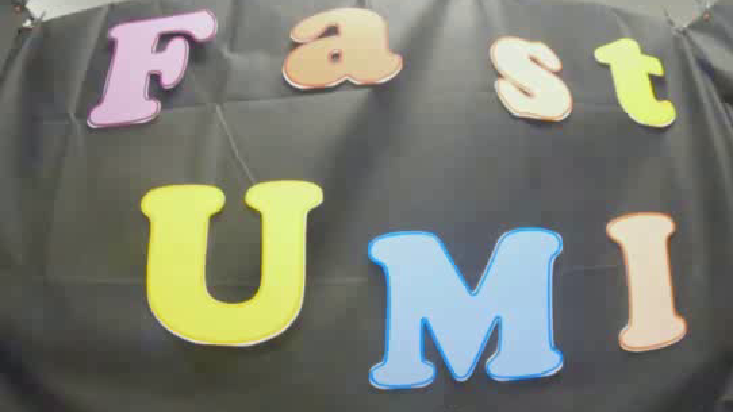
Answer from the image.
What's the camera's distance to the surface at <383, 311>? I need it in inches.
29.4 in

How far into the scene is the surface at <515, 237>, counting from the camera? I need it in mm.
773 mm

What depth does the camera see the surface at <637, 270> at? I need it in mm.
752 mm

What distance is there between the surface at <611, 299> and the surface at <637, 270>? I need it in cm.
9.1 cm

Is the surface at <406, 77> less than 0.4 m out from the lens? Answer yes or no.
no

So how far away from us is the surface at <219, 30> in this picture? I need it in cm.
92.4 cm

